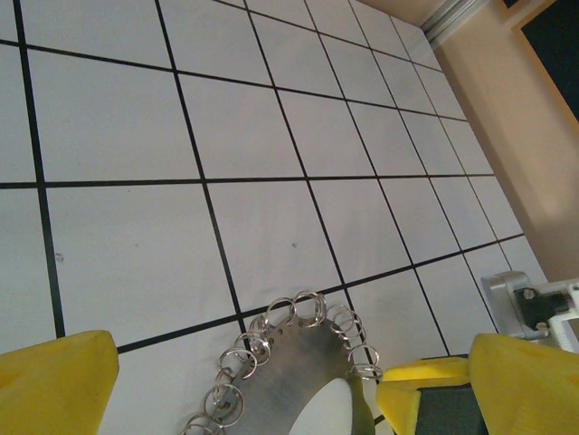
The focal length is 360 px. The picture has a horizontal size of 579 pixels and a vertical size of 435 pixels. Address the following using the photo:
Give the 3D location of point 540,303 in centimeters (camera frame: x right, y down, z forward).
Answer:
(14.9, 4.9, 20.9)

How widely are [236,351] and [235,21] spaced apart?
1.020ft

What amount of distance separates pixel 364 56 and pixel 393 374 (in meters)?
0.396

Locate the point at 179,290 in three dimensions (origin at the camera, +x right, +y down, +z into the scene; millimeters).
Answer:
(-67, 44, 222)

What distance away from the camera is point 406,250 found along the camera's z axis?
364mm

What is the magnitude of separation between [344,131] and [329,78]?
2.92 inches

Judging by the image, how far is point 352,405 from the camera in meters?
0.255

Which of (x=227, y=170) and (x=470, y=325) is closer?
(x=227, y=170)

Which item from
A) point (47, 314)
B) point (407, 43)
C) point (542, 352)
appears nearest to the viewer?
point (542, 352)

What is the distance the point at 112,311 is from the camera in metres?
0.197

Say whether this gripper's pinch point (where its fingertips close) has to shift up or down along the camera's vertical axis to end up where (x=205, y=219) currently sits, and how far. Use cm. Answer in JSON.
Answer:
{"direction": "up", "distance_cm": 3.4}

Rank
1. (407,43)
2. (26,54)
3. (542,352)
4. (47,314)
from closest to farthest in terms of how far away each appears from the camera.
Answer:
(542,352)
(47,314)
(26,54)
(407,43)

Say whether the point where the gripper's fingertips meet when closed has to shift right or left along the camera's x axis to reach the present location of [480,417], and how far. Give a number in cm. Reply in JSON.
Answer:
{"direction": "right", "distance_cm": 10.6}

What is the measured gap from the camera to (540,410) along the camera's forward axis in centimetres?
6.9

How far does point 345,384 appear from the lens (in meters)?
0.259

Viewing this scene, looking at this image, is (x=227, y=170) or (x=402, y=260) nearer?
(x=227, y=170)

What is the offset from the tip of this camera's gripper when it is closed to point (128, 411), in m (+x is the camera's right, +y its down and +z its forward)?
(-0.083, 0.065, 0.089)

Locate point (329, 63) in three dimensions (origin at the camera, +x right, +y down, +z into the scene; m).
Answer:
(0.050, -0.185, 0.424)

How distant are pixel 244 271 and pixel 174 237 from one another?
0.176 feet

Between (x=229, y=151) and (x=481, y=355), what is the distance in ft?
0.778

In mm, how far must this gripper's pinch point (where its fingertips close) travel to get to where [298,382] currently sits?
164

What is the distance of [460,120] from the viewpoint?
0.572 metres

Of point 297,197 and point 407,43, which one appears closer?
point 297,197

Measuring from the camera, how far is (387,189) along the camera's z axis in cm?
38.6

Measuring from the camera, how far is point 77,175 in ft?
0.706

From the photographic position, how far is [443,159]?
1.599 feet

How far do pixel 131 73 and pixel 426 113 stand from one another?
15.94 inches
